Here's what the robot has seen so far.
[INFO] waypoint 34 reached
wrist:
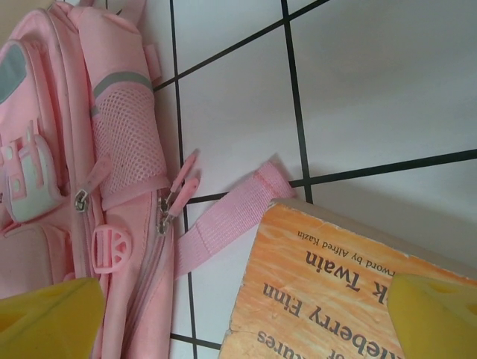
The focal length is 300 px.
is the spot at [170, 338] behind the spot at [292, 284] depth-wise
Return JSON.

{"value": true}

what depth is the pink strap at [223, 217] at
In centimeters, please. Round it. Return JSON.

{"value_cm": 20}

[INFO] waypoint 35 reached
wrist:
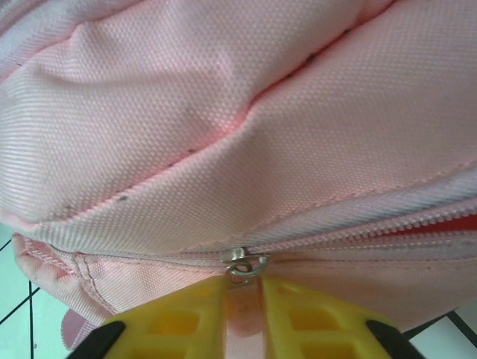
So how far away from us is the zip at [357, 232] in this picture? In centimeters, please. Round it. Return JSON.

{"value_cm": 8}

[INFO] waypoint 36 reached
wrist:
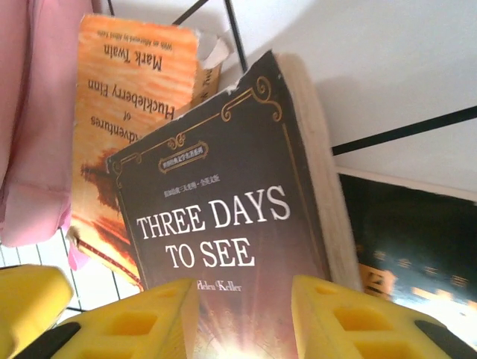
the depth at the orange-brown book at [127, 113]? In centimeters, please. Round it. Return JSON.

{"value_cm": 18}

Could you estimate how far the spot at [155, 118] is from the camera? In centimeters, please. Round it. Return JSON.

{"value_cm": 17}

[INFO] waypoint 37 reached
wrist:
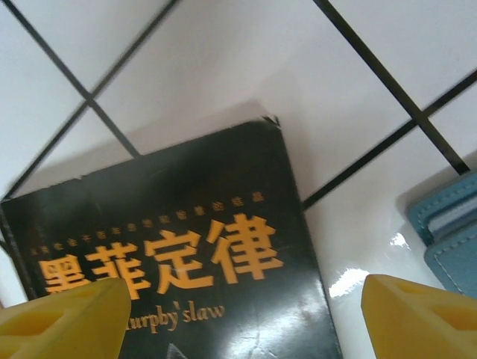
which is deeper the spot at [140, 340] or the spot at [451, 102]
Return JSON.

{"value": "spot at [140, 340]"}

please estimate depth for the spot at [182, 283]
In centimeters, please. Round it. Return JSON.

{"value_cm": 13}

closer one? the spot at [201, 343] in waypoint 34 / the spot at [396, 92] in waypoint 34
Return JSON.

{"value": "spot at [396, 92] in waypoint 34"}

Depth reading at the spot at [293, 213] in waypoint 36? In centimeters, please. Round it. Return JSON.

{"value_cm": 11}

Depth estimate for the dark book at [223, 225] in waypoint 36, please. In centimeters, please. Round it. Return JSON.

{"value_cm": 14}

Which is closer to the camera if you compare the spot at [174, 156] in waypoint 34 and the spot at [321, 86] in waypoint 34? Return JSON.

{"value": "spot at [321, 86] in waypoint 34"}

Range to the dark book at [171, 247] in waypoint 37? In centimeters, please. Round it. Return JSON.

{"value_cm": 12}

